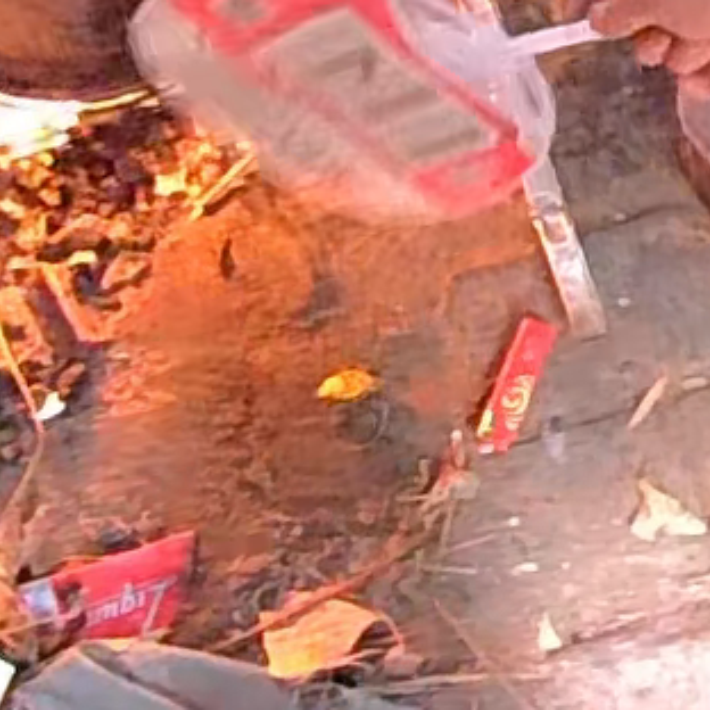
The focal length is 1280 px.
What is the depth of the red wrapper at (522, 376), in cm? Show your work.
Endpoints: (540, 317), (487, 453)
Actual size ≈ 9.3 cm
Apparent size = √((540 − 487)² + (453 − 317)²) = 146 px
Depth = focal length × actual size ÷ apparent size = 1280 × 9.3 ÷ 146 = 81.5 cm
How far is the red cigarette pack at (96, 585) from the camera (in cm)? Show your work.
Endpoints: (21, 605), (194, 553)
Actual size ≈ 10.9 cm
Apparent size = √((194 − 21)² + (605 − 553)²) = 181 px
Depth = focal length × actual size ÷ apparent size = 1280 × 10.9 ÷ 181 = 77.1 cm
